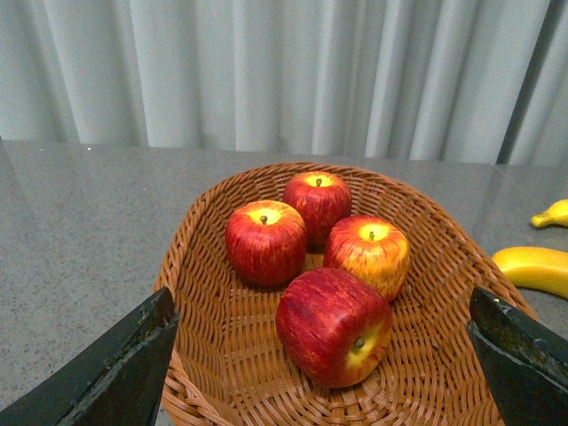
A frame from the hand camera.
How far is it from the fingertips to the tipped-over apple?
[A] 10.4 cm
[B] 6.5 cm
A
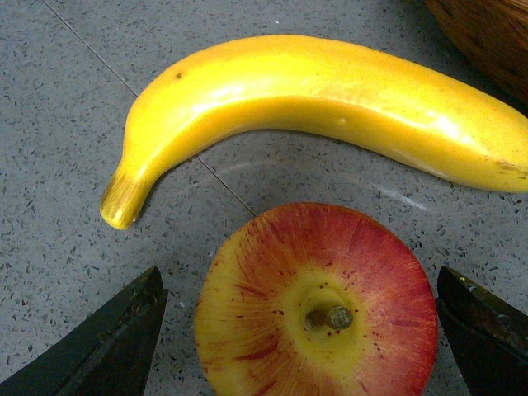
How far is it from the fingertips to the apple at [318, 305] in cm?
1.8 cm
